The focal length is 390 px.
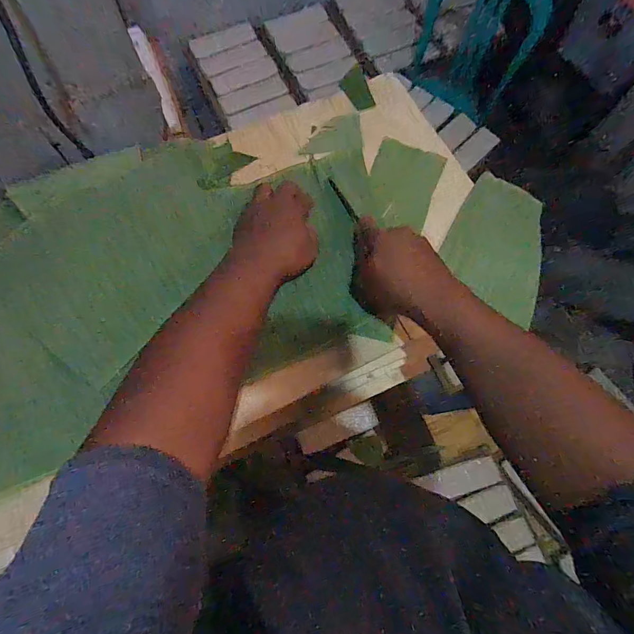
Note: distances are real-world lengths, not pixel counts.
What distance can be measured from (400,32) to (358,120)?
5.42 inches

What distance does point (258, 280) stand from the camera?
1.539 feet

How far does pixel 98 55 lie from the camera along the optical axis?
0.48 meters

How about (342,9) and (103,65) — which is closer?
(103,65)

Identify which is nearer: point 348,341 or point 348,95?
point 348,341

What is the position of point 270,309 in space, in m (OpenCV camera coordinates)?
(-0.056, -0.009, 0.470)

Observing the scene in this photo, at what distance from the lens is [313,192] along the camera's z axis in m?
0.53

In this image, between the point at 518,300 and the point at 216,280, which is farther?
the point at 518,300

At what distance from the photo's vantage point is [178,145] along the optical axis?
1.801ft

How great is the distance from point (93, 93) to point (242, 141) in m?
0.19

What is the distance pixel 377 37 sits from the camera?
1.937 feet

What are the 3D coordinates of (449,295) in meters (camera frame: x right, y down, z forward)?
(0.139, -0.023, 0.407)

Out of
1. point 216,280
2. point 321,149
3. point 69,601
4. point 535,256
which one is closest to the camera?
point 69,601

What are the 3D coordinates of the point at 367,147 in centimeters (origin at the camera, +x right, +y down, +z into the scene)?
(7.4, -24.9, 56.8)

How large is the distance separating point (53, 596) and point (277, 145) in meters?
0.55

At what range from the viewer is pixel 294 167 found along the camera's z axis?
1.797 ft

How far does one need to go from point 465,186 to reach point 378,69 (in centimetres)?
23.0

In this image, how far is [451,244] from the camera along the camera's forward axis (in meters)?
0.53

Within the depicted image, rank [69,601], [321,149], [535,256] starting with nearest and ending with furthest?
[69,601]
[535,256]
[321,149]

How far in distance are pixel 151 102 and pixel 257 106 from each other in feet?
0.52

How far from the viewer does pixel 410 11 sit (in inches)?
21.86

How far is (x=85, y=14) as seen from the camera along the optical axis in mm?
450

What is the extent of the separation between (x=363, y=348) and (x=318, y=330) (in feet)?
0.20
